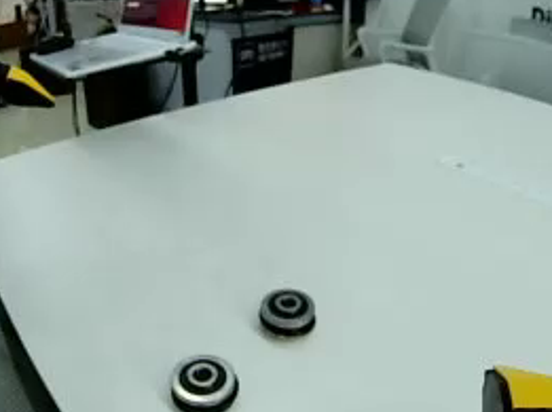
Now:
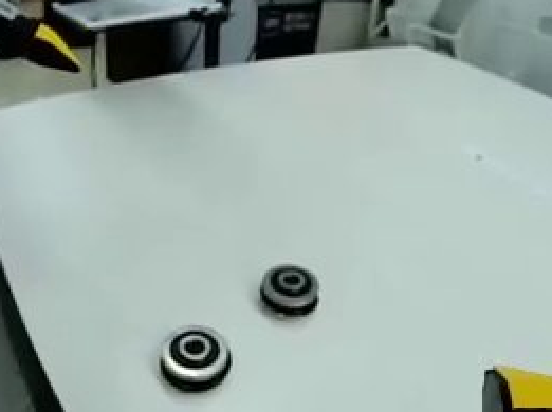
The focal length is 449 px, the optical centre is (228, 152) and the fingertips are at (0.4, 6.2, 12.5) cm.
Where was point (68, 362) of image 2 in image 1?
[82, 400]
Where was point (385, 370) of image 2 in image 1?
[384, 382]
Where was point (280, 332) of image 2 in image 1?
[281, 353]
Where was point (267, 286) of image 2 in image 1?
[265, 310]
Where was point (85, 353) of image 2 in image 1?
[98, 390]
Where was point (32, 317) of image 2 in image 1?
[43, 361]
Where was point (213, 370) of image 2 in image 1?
[222, 395]
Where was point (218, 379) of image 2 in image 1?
[227, 403]
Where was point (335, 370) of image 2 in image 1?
[336, 386]
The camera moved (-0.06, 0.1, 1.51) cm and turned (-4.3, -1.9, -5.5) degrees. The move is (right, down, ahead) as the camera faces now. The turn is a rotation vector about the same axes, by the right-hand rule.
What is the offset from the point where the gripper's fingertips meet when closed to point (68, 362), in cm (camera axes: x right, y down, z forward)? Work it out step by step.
Same point in image 1: (82, 400)
Lens distortion: too large to triangulate
Depth by eye ~ 25.7 cm
Right of the camera ~ -10.4 cm
Down from the camera ~ 13.7 cm
From the fingertips = (right, down, depth) - fingertips = (-10.4, 13.7, 25.7) - (0.4, 6.2, 12.5) = (-10.8, 7.5, 13.2) cm
Between the fingers? no
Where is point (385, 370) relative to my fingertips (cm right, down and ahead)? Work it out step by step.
Same point in image 1: (384, 382)
Lens distortion: too large to triangulate
Depth by eye ~ 26.6 cm
Right of the camera ~ 10.7 cm
Down from the camera ~ 14.8 cm
From the fingertips = (right, down, depth) - fingertips = (10.7, 14.8, 26.6) - (0.4, 6.2, 12.5) = (10.3, 8.6, 14.1) cm
Between the fingers? no
